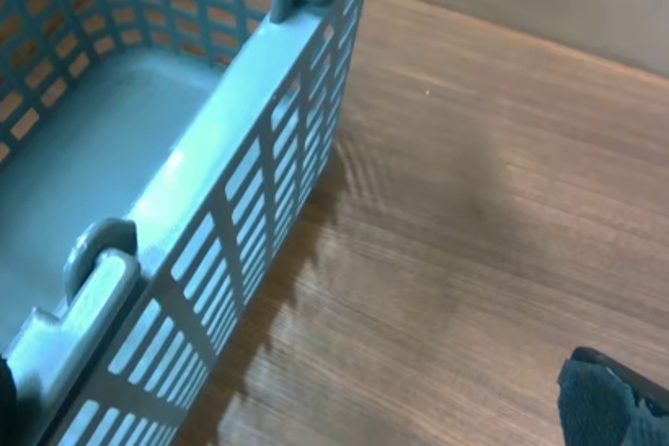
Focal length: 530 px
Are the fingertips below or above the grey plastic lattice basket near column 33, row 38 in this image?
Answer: below
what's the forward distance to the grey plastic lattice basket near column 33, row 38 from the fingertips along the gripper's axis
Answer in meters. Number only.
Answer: 0.347
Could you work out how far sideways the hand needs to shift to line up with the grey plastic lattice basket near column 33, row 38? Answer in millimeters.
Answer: 199 left
